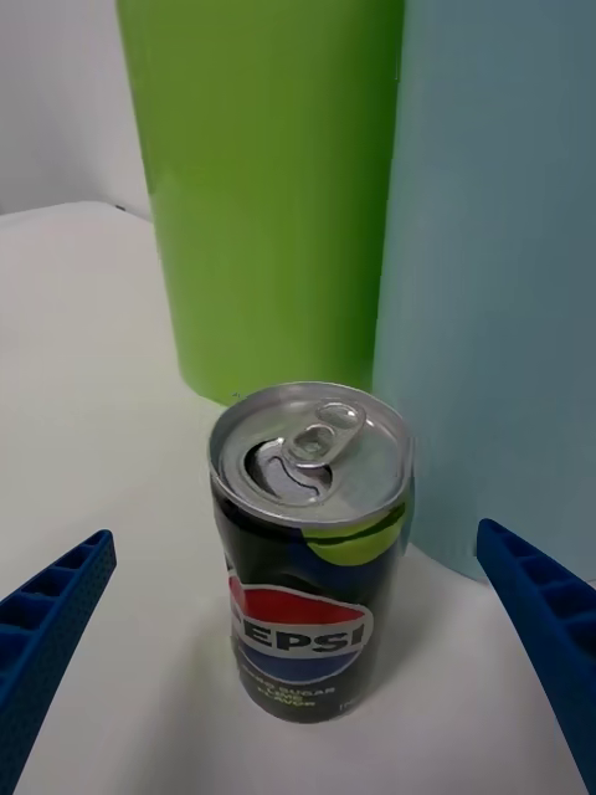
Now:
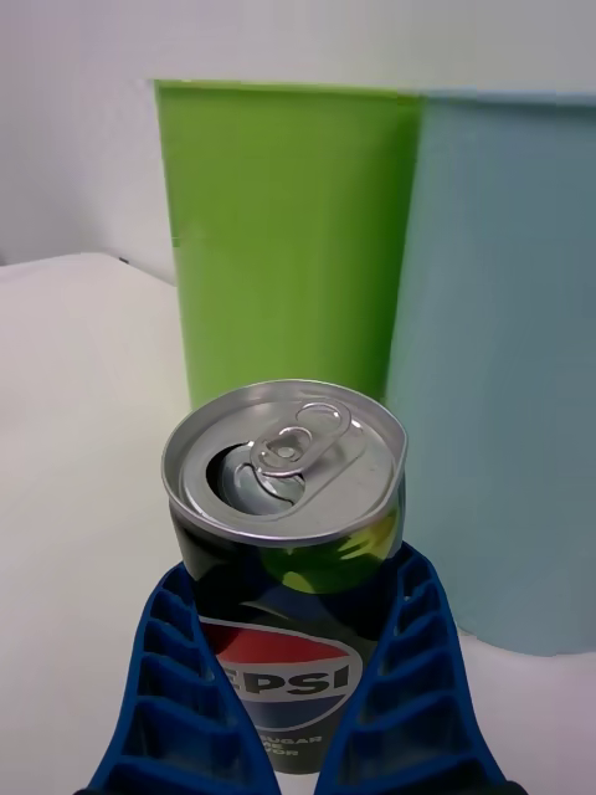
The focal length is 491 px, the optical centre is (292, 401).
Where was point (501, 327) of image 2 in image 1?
[508, 182]
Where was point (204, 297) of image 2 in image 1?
[174, 206]
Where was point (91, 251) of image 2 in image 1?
[87, 200]
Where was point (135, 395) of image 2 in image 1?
[120, 336]
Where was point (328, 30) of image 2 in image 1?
out of view
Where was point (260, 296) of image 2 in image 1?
[234, 198]
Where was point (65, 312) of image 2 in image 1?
[54, 258]
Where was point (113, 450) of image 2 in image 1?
[92, 390]
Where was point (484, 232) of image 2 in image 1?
[487, 47]
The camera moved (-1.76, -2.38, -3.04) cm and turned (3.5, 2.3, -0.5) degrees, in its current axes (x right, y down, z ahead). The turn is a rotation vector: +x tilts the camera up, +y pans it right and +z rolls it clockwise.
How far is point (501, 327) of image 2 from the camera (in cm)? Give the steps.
Same point in image 1: (508, 182)
Lens distortion: small
Corrected for the turn = (508, 182) rotated by (-3.5, -2.3, 0.5) degrees = (482, 222)
Shift in y = 222 − 327 = -105 px
Pixels from centre = 222 − 401 = -179 px
Depth = (focal length × move down − pixels from centre × move ahead) ÷ shift = (491 × (-2.38) − (-179) × (-3.04)) ÷ (-105) = (-1168.58 − 544.16) ÷ (-105) = -1712.74 ÷ (-105) = 16.3 cm
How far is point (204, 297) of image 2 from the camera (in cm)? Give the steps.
Same point in image 1: (174, 206)
Lens distortion: small
Corrected for the turn = (174, 206) rotated by (-3.5, -2.3, 0.5) degrees = (157, 237)
Shift in y = 237 − 297 = -60 px
Pixels from centre = 237 − 401 = -164 px
Depth = (focal length × move down − pixels from centre × move ahead) ÷ shift = (491 × (-2.38) − (-164) × (-3.04)) ÷ (-60) = (-1168.58 − 498.56) ÷ (-60) = -1667.14 ÷ (-60) = 27.8 cm
